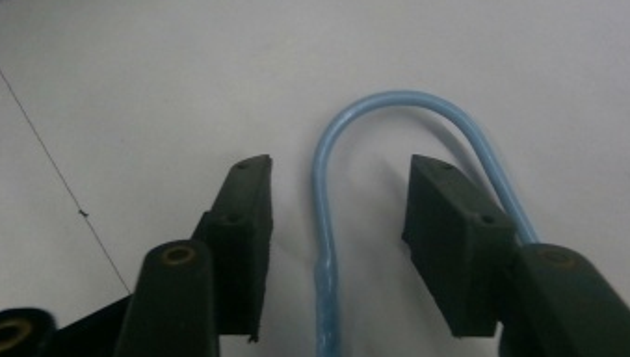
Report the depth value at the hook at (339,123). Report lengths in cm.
11.9
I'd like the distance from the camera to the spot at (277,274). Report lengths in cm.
11.3
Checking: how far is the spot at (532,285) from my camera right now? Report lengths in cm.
6.2
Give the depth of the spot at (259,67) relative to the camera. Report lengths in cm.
12.6
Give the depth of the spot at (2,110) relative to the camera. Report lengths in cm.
12.7
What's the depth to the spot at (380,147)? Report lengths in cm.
11.9
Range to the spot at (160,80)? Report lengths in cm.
12.7
